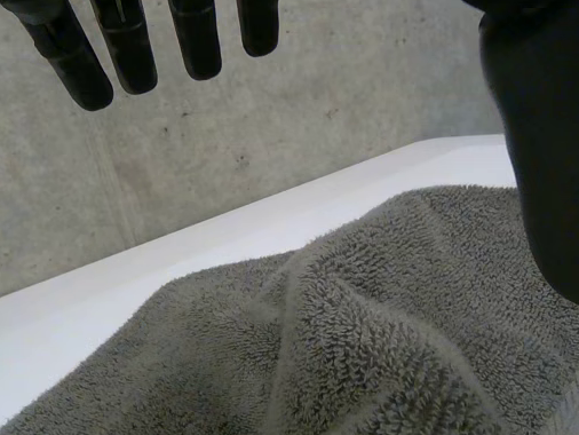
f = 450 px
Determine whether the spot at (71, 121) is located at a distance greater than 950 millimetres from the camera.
No
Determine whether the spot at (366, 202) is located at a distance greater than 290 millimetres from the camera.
Yes
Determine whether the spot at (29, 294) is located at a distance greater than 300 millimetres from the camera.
Yes
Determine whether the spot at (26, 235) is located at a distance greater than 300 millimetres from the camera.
Yes
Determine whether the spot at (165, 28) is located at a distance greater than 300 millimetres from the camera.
Yes
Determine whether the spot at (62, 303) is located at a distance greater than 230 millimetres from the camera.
Yes
